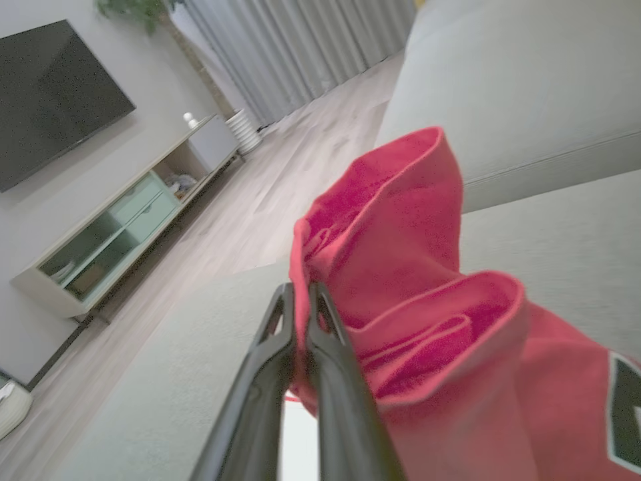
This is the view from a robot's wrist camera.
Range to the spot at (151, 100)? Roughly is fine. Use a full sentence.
Along the camera's viewing axis, the spot at (151, 100) is 9ft out.

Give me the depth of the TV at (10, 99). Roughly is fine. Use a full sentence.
Judging by eye, the TV at (10, 99) is 6ft from the camera.

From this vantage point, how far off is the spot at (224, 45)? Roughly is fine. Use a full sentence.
The spot at (224, 45) is at a depth of 12ft.

